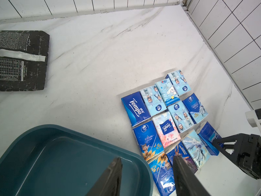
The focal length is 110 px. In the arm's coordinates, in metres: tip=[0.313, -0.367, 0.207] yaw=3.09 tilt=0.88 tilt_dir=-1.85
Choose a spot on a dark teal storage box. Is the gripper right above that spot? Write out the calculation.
Dark teal storage box: at (58, 161)
Spot straight below the gripper: (127, 152)
Error right in the image: about -0.131 m
Error up in the image: about -0.017 m
Image right, in the arm's axes = (cos(yaw), sin(yaw)) = (cos(3.09), sin(3.09)) = (-0.999, 0.052)
Image up, in the arm's axes = (-sin(yaw), cos(yaw)) = (-0.052, -0.999)
Move = error right * image right + error up * image up = -0.131 * (-0.999, 0.052) + (-0.017) * (-0.052, -0.999) = (0.132, 0.010) m
Goal = tip + move = (0.313, -0.367) + (0.132, 0.010) = (0.445, -0.357) m
Length of the move = sqrt(0.132^2 + 0.010^2) = 0.132 m
Lined up (within 0.02 m)? 0.132 >= 0.02, so no
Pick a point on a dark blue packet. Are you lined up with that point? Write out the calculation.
Dark blue packet: at (209, 137)
Spot straight below the gripper: (127, 152)
Error right in the image: about 0.220 m
Error up in the image: about 0.028 m
Image right, in the arm's axes = (cos(yaw), sin(yaw)) = (cos(3.09), sin(3.09)) = (-0.999, 0.052)
Image up, in the arm's axes = (-sin(yaw), cos(yaw)) = (-0.052, -0.999)
Move = error right * image right + error up * image up = 0.220 * (-0.999, 0.052) + 0.028 * (-0.052, -0.999) = (-0.221, -0.017) m
Goal = tip + move = (0.313, -0.367) + (-0.221, -0.017) = (0.092, -0.384) m
Length of the move = sqrt((-0.221)^2 + (-0.017)^2) = 0.222 m
Lined up (within 0.02 m)? 0.222 >= 0.02, so no
